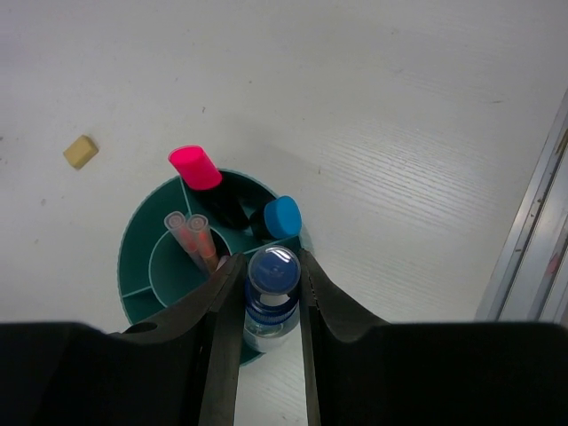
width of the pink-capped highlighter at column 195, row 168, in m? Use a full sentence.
From the image, the width of the pink-capped highlighter at column 195, row 168 is estimated at 0.025 m.

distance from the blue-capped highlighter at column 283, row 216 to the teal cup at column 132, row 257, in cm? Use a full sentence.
The direct distance between the blue-capped highlighter at column 283, row 216 and the teal cup at column 132, row 257 works out to 14.3 cm.

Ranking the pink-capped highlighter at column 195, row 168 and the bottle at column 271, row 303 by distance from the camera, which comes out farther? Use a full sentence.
Comparing how far the pink-capped highlighter at column 195, row 168 and the bottle at column 271, row 303 are from the camera, the farther is the pink-capped highlighter.

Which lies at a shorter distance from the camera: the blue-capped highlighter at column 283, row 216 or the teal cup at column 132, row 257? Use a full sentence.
Between the blue-capped highlighter at column 283, row 216 and the teal cup at column 132, row 257, the one that comes first in depth is the blue-capped highlighter.

